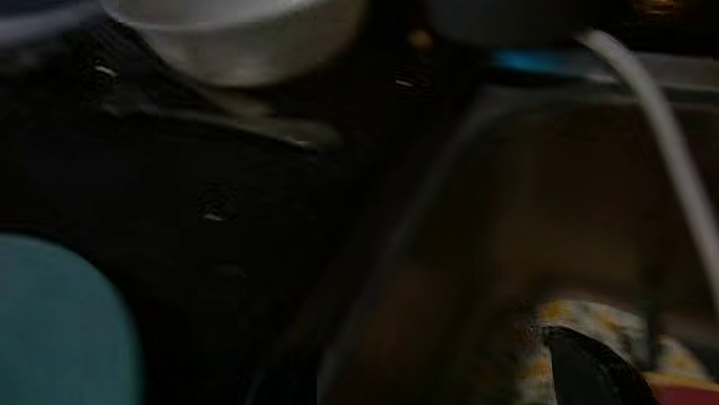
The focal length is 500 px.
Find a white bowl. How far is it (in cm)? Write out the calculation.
Pixel: (224, 32)
Endpoints: (141, 34), (354, 34)
Size in the image = 354 − 141 = 213 px
Real size ≈ 11.2 cm
Depth = focal length × real size / size in the image = 500 × 11.2 / 213 = 26.3 cm
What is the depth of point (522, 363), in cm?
40.0
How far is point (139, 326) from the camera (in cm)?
18.6
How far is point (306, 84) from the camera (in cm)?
28.8
